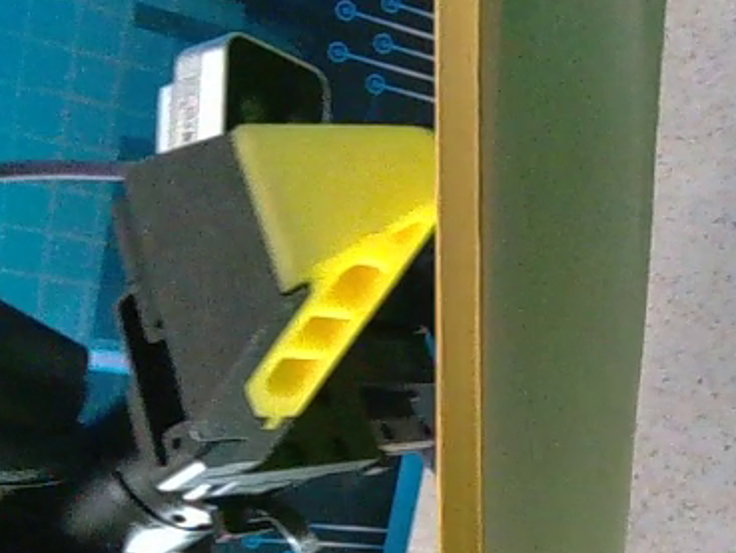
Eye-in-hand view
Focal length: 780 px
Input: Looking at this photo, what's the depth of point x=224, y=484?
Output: Looks like 7 inches.
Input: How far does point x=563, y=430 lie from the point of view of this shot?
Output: It's about 5 inches away.
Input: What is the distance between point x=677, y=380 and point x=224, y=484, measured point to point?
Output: Somewhere around 11 inches.
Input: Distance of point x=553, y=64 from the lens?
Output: Roughly 4 inches from the viewpoint.
